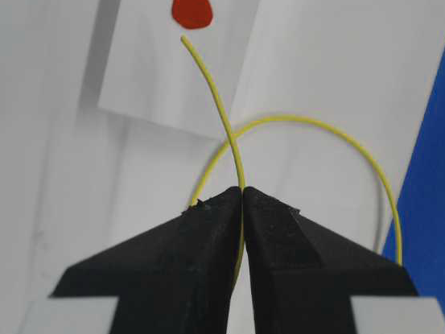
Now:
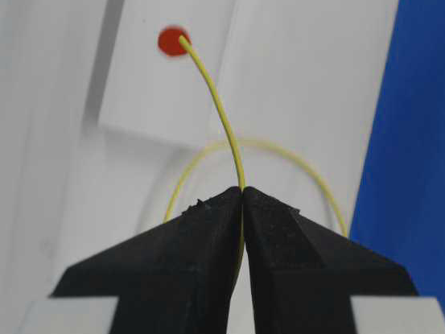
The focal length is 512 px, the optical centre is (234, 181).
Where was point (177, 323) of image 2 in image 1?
on the gripper
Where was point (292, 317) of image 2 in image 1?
on the gripper
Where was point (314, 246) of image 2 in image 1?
on the gripper
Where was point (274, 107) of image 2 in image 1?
[315, 76]
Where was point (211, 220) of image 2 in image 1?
on the gripper
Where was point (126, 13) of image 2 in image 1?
out of view
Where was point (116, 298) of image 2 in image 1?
on the gripper
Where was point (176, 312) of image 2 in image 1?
on the gripper
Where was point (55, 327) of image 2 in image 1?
on the gripper
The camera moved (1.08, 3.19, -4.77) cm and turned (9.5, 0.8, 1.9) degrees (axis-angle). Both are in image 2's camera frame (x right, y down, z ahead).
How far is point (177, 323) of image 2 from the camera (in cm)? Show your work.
Same point in image 1: it moves with the camera, so can't triangulate
Depth by eye ≈ 6.5 cm
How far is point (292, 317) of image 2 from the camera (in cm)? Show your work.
Same point in image 1: it moves with the camera, so can't triangulate
Depth by eye ≈ 6.8 cm
